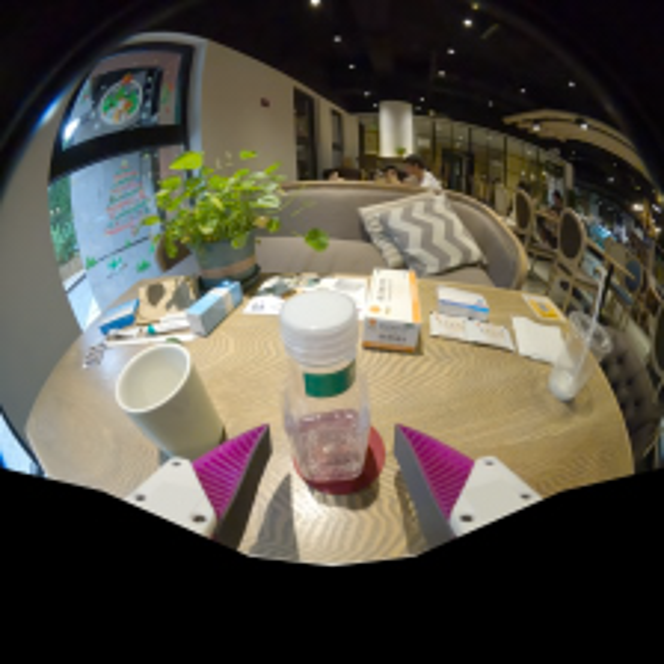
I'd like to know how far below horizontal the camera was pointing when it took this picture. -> about 38°
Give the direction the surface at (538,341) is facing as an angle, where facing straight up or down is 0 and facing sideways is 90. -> about 0°
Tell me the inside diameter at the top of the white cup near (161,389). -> about 0.079 m
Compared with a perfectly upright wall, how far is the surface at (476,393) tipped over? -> about 90°
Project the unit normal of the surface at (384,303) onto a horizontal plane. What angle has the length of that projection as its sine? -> about 1°
